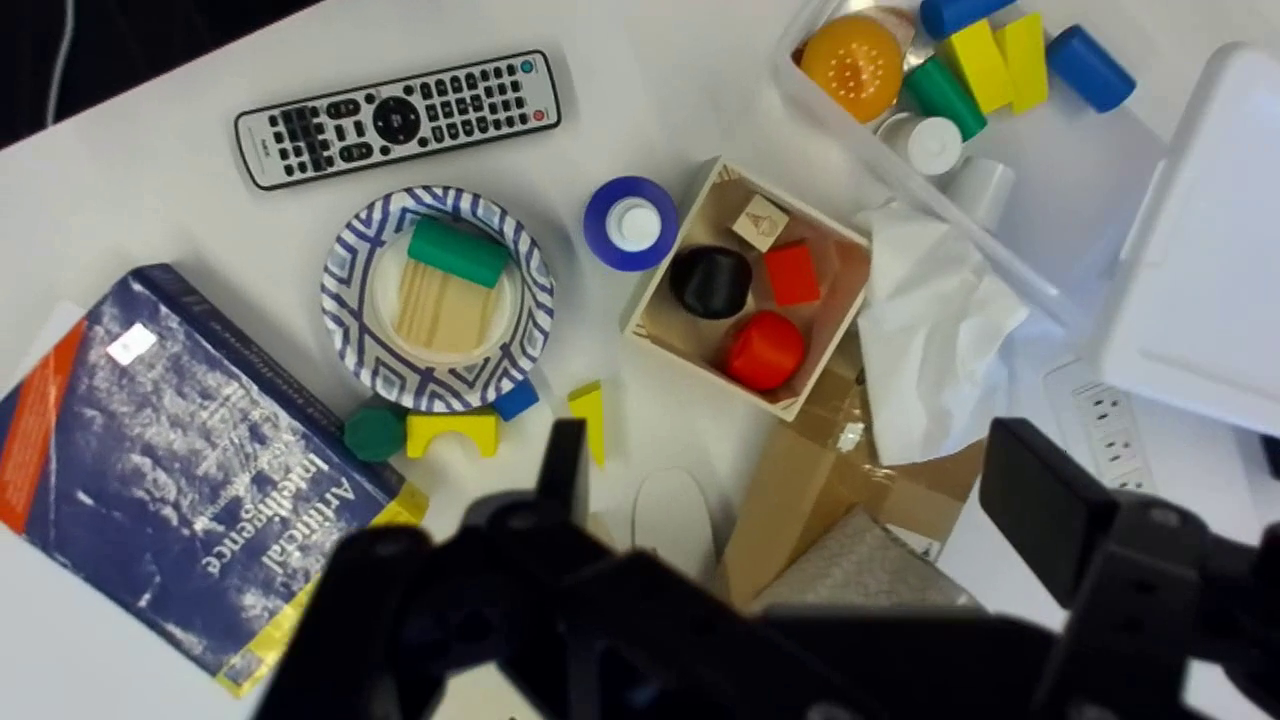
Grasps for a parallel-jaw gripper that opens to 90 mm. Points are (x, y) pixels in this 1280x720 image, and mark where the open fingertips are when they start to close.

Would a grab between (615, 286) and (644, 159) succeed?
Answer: Yes

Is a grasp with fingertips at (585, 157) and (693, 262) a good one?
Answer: Yes

